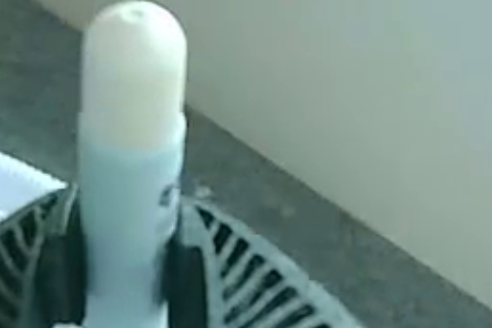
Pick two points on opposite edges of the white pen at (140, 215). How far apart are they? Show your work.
True span ≈ 1.3 cm
Edges: (80, 214), (175, 216)
Span in pixels = √((175 - 80)² + (216 - 214)²) = 95 px
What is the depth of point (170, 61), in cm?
10.8
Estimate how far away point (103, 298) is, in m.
0.123
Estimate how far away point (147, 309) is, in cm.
12.4
